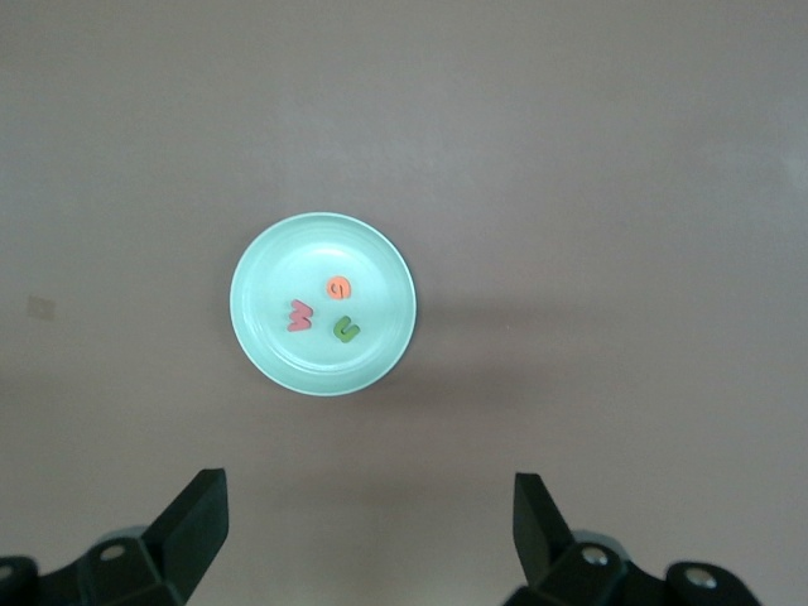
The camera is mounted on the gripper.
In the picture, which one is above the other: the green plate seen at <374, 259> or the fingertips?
the green plate seen at <374, 259>

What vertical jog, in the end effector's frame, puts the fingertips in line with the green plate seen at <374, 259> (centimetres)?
up: 6.6 cm

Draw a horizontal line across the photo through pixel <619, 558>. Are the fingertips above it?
yes

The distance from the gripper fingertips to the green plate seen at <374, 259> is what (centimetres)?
38.5 cm

